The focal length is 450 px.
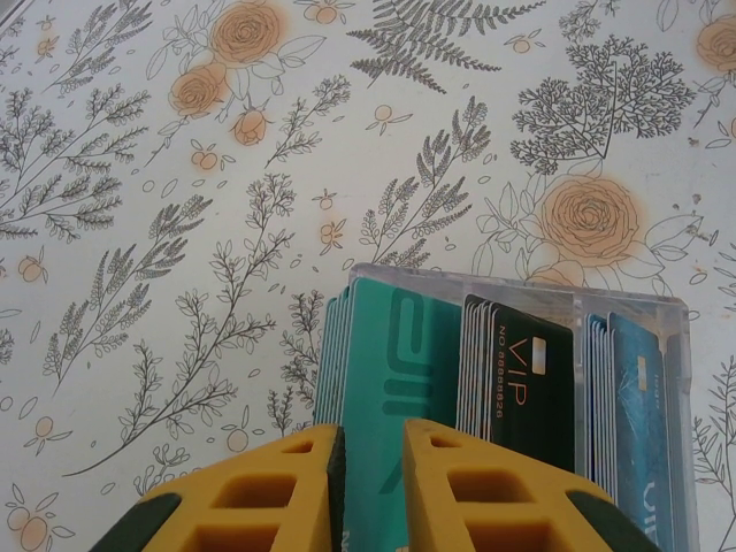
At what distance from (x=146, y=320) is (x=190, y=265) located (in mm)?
32

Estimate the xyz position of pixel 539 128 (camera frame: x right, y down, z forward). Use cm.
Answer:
(8.0, -6.7, 20.4)

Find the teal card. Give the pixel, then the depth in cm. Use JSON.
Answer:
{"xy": [391, 392], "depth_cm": 12.4}

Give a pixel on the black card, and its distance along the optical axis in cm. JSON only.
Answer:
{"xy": [518, 392], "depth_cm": 13.0}

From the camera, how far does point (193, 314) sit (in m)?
0.20

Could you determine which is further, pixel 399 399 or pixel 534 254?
pixel 534 254

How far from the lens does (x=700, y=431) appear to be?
166mm

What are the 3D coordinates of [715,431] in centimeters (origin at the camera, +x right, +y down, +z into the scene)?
(13.1, 5.8, 16.6)

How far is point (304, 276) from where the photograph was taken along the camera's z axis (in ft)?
0.66

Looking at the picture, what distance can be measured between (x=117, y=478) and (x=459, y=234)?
0.586ft

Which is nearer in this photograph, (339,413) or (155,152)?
(339,413)

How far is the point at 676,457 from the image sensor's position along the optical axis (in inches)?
5.83

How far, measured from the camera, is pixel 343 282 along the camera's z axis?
198 millimetres

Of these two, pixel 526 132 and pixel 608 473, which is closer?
pixel 608 473

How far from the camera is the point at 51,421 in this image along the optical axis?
0.20 metres

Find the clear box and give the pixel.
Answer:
(679, 316)

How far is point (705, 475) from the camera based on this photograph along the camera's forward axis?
0.16m

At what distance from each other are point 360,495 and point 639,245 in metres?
0.15

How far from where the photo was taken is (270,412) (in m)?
0.19

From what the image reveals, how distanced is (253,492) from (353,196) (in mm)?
153
